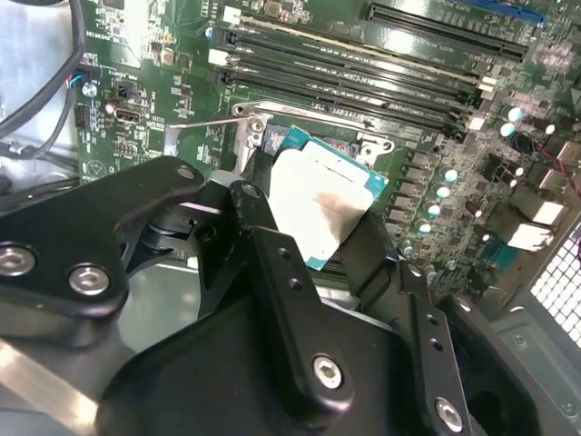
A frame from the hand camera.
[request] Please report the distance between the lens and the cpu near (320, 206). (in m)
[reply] 0.150m
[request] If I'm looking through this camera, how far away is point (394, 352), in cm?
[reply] 8.8cm
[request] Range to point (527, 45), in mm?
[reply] 201mm
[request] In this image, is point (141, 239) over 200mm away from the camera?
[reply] no
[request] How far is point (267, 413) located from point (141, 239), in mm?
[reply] 63mm
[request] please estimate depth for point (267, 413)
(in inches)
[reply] 2.4in
